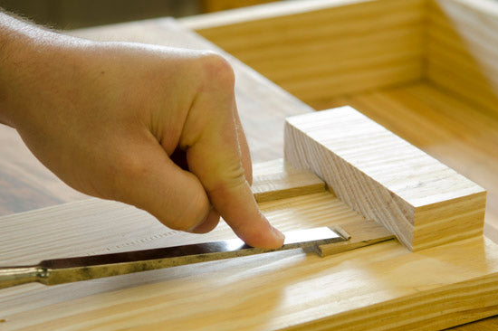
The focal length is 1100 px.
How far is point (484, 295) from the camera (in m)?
0.53
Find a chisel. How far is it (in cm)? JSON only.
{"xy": [110, 263], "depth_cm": 50.9}
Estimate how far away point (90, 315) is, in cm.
49.8
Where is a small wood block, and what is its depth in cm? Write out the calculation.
Pixel: (385, 177)
Endpoints: (287, 121), (481, 231)
Apparent span = √((481 - 287)² + (231 - 121)²) = 223 px
Real span ≈ 11.6 cm
Depth = focal length · real span / apparent span = 1100 · 11.6 / 223 = 57.2 cm
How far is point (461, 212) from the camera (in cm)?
54.7
